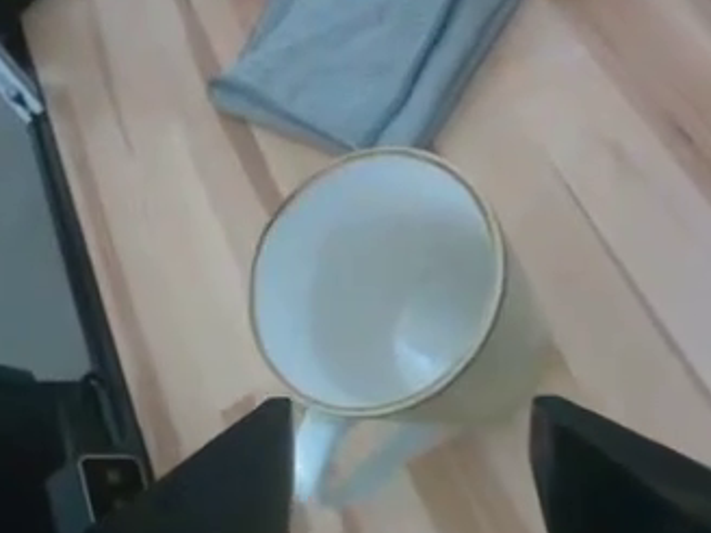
<question>Quick check: width of the mug at pixel (397, 330)?
1: 4 in
2: 11 in
3: 6 in
4: 2 in</question>
<answer>1</answer>
<question>The mug at pixel (397, 330) is how far from the camera?
1: 30 in
2: 14 in</question>
<answer>2</answer>
